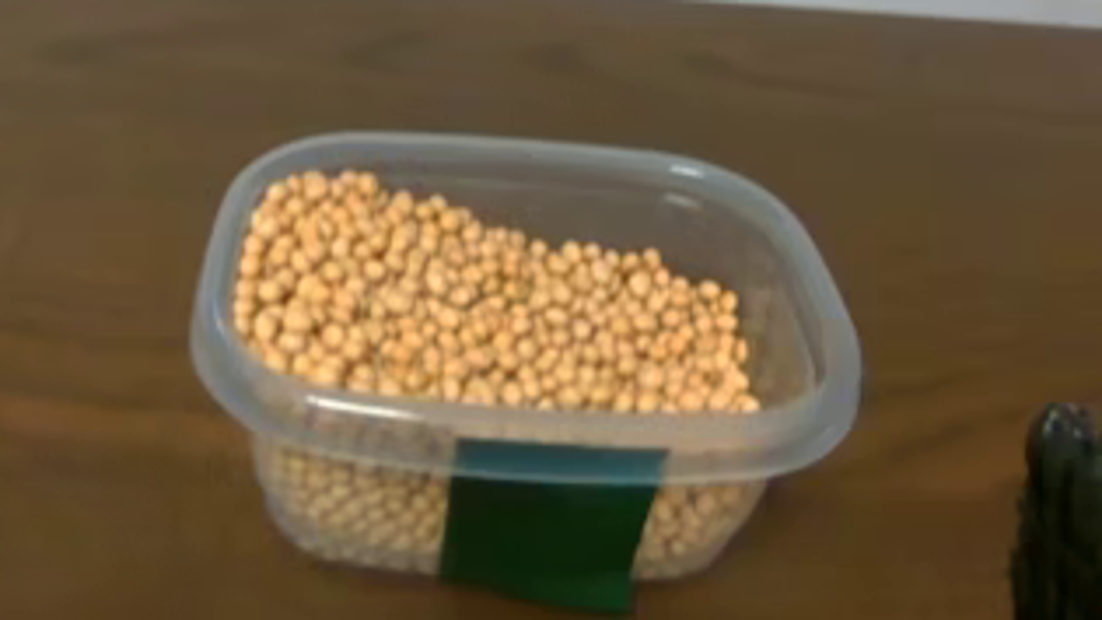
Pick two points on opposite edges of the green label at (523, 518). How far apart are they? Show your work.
True span ≈ 4.5 cm
Opposite edges: (450, 509), (637, 533)
Apparent span = √((637 − 450)² + (533 − 509)²) = 189 px
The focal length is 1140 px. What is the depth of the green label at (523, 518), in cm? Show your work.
Depth = focal length × true span ÷ apparent span = 1140 × 4.5 ÷ 189 = 27.1 cm
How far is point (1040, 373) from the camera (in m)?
0.384
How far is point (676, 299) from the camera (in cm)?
31.2
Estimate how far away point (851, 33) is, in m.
0.609
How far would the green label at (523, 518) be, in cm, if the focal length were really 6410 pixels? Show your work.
Depth = focal length × true span ÷ apparent span = 6410 × 4.5 ÷ 189 = 152.6 cm
